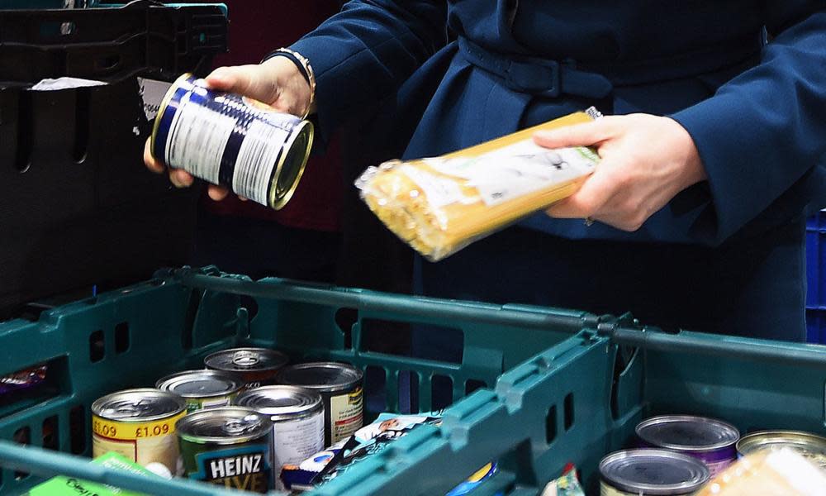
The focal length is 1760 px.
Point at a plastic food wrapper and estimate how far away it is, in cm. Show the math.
Position in the image: (475, 188)
Edges: (376, 215), (595, 154)
Apparent span = √((595 − 376)² + (215 − 154)²) = 227 px
True span ≈ 16.3 cm
Distance from the camera = focal length × true span ÷ apparent span = 1760 × 16.3 ÷ 227 = 126.4 cm
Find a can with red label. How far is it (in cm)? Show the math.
Position in the image: (332, 393)
Edges: (305, 364), (360, 427)
Apparent span = √((360 − 305)² + (427 − 364)²) = 84 px
True span ≈ 7.1 cm
Distance from the camera = focal length × true span ÷ apparent span = 1760 × 7.1 ÷ 84 = 148.8 cm
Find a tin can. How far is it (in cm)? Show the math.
Position in the image: (232, 141)
Edges: (158, 112), (303, 171)
Apparent span = √((303 − 158)² + (171 − 112)²) = 157 px
True span ≈ 12.3 cm
Distance from the camera = focal length × true span ÷ apparent span = 1760 × 12.3 ÷ 157 = 137.9 cm
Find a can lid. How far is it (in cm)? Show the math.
Position in the image: (687, 432)
Edges: (637, 430), (739, 436)
Apparent span = √((739 − 637)² + (436 − 430)²) = 102 px
True span ≈ 8.1 cm
Distance from the camera = focal length × true span ÷ apparent span = 1760 × 8.1 ÷ 102 = 139.8 cm
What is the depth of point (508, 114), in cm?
152.0
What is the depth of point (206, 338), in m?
1.642
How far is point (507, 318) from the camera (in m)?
1.467
